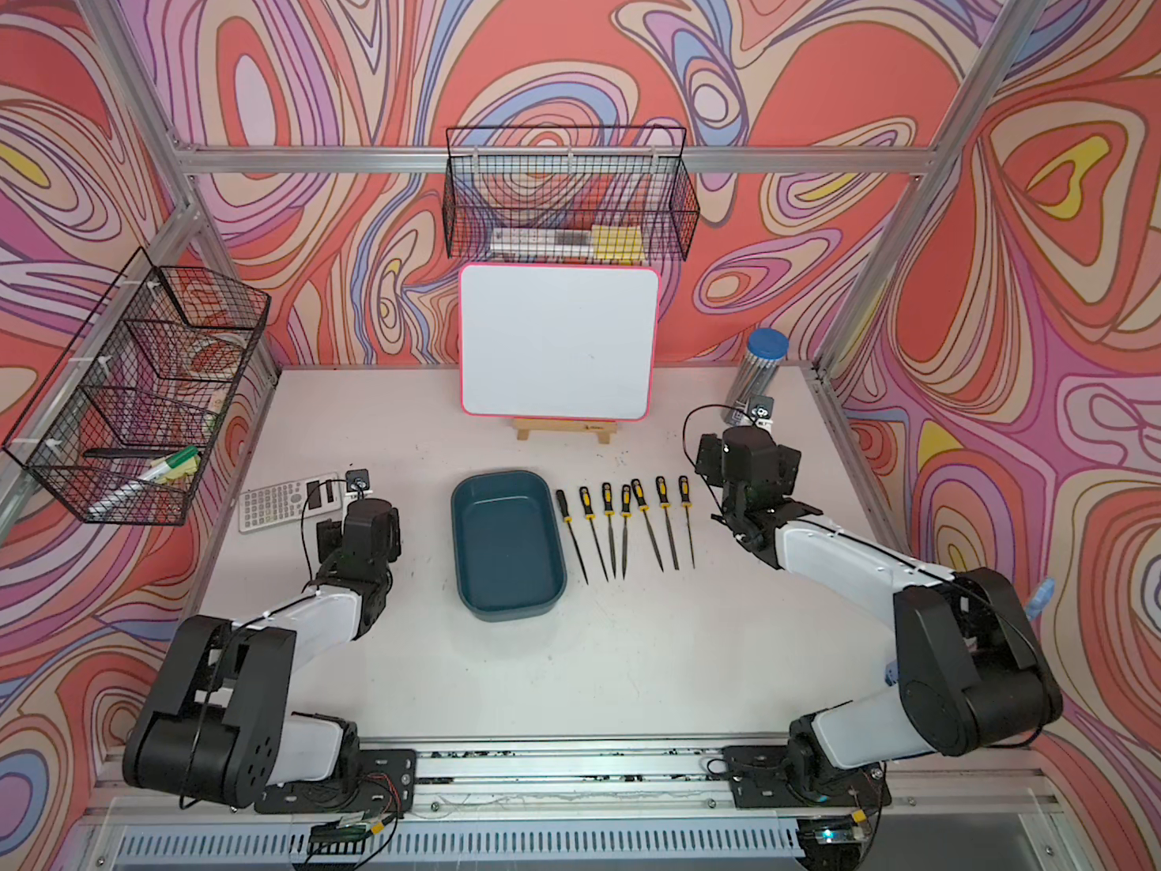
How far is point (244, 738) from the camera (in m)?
0.425
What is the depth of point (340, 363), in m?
1.255
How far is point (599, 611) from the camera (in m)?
0.898
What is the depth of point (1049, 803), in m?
0.745
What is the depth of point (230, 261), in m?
1.045
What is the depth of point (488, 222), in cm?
101.9
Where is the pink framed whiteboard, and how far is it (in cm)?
(537, 341), 102.6 cm
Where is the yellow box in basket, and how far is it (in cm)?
(611, 244), 83.4 cm
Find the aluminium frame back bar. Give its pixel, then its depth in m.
(906, 161), 0.912 m
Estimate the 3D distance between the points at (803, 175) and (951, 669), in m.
0.800
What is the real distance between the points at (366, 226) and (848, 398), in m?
1.009
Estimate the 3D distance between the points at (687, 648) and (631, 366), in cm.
47.4
